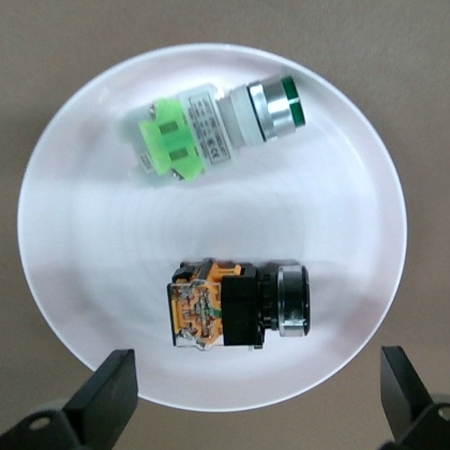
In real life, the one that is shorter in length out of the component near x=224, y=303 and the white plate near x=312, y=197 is the component.
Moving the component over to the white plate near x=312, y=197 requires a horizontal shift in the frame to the right.
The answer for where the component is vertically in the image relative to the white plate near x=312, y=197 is down.
